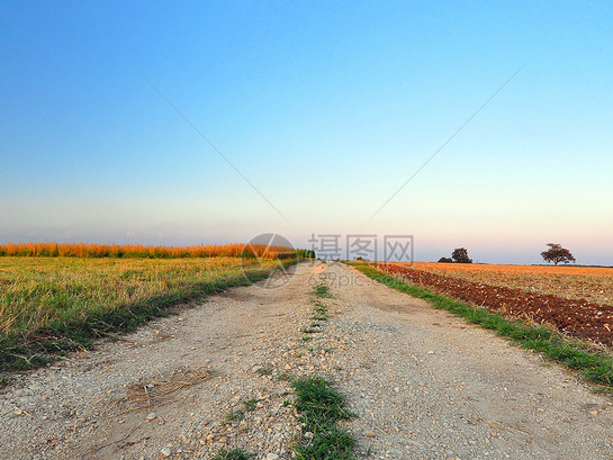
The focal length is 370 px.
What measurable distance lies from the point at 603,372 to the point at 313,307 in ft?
24.3

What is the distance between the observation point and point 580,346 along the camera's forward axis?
6304 mm

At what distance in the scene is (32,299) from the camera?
7195mm

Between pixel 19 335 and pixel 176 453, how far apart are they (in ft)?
13.2

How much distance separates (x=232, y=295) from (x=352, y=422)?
11.4 meters

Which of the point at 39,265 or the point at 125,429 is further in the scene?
the point at 39,265

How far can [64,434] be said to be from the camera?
11.9ft

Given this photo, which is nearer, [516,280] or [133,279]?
[133,279]

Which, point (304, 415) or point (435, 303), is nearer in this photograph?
point (304, 415)

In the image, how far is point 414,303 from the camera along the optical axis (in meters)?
13.5

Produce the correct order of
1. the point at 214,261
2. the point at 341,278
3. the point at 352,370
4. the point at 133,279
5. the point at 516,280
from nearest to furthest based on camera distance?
the point at 352,370, the point at 133,279, the point at 516,280, the point at 341,278, the point at 214,261

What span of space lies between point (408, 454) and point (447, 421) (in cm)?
99

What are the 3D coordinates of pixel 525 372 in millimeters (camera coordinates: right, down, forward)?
(3434, 2266, 5441)

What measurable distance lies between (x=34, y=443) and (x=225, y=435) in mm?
1730

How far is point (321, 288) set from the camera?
1672 cm

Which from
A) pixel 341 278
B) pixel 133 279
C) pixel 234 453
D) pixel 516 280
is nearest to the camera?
pixel 234 453

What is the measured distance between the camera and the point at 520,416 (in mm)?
3983

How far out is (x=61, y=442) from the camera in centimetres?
348

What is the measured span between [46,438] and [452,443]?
3.88 metres

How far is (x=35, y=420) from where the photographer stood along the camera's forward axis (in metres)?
3.85

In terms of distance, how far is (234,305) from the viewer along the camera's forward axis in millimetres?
12293

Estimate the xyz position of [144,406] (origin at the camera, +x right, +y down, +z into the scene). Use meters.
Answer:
(-1.85, 2.07, 4.26)

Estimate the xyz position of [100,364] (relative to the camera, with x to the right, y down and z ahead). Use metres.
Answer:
(-3.03, 2.06, 5.58)
